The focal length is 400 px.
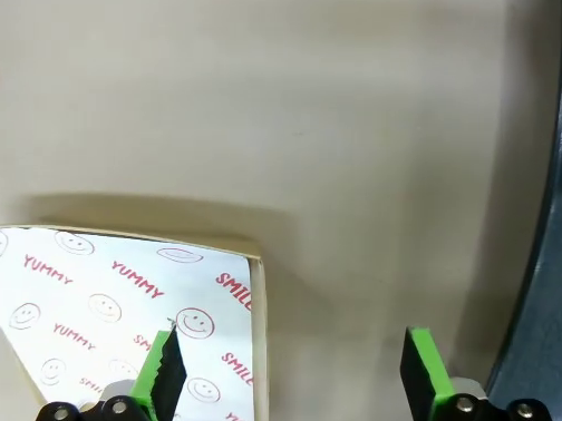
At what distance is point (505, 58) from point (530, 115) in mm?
22

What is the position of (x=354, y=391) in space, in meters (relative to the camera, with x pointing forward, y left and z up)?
(0.177, -0.035, -0.086)

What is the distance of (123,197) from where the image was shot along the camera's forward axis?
0.158m

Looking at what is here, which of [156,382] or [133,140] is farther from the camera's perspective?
[133,140]

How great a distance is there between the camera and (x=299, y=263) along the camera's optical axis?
0.515ft

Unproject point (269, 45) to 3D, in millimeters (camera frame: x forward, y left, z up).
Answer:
(130, 4, 57)

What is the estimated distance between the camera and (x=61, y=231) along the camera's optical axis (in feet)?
0.460

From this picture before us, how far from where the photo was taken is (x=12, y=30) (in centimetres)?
13.9

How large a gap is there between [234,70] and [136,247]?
7.6cm

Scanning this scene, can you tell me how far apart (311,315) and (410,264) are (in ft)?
0.153

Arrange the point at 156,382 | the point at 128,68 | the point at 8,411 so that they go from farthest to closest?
the point at 8,411, the point at 128,68, the point at 156,382

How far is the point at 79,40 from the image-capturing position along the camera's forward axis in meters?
0.137

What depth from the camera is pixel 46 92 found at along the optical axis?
0.147m

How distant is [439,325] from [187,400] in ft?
0.442

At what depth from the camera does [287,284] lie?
0.161 m

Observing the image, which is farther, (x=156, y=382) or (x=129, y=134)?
(x=129, y=134)

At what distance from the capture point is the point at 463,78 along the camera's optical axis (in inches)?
4.87

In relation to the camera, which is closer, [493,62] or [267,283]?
[493,62]

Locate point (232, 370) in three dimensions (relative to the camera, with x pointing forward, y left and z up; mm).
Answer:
(182, 23, -77)

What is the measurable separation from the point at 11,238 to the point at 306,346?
0.449 feet

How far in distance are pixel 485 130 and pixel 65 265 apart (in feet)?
0.587

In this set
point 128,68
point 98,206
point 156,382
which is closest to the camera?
point 156,382

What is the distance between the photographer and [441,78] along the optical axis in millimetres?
125
